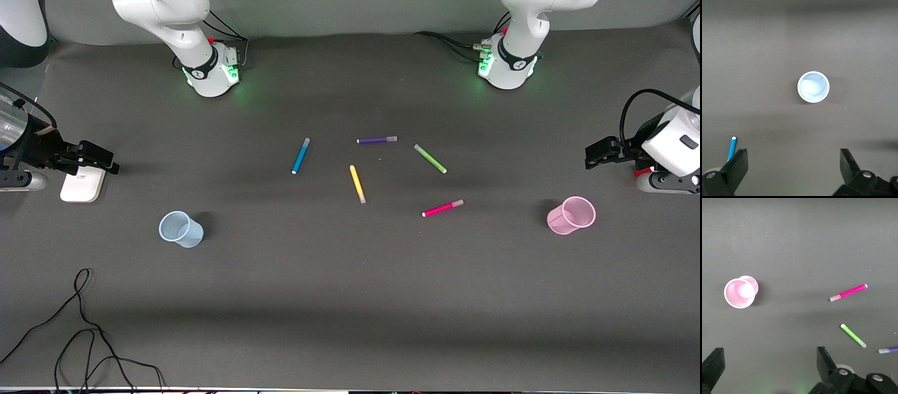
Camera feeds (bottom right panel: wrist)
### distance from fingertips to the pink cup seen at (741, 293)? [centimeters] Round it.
42 centimeters

